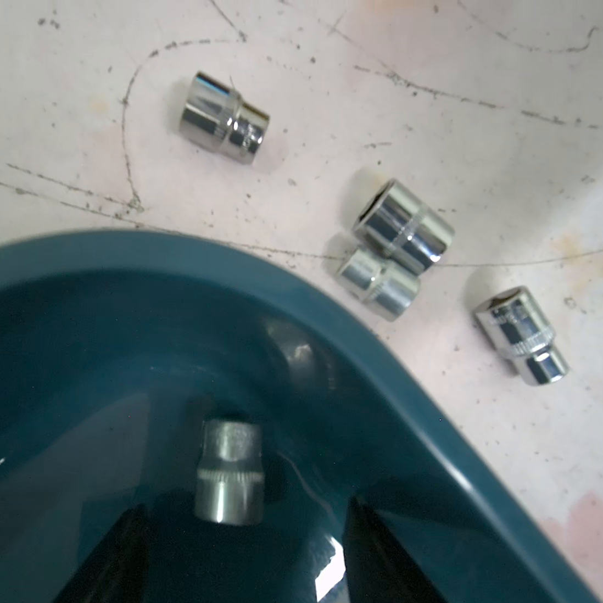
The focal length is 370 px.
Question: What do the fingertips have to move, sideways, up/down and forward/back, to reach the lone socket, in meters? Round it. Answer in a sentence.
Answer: For the jaws to reach the lone socket, they need to travel 0.00 m to the left, 0.01 m up and 0.01 m forward.

